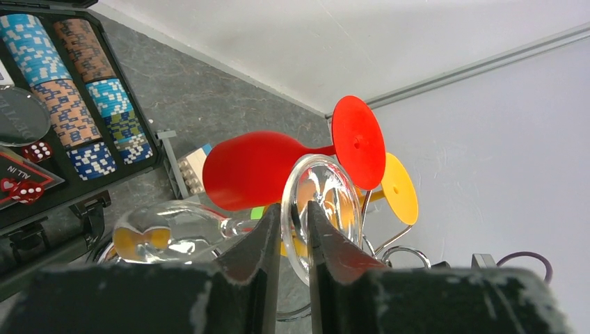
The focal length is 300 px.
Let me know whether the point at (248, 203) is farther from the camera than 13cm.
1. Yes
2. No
1

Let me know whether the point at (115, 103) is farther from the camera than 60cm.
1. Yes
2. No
2

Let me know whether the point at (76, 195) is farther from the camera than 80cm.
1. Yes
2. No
2

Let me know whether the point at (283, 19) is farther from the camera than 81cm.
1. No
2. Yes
1

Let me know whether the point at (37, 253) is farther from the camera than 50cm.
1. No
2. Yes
1

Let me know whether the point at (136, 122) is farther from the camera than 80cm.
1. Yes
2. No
2

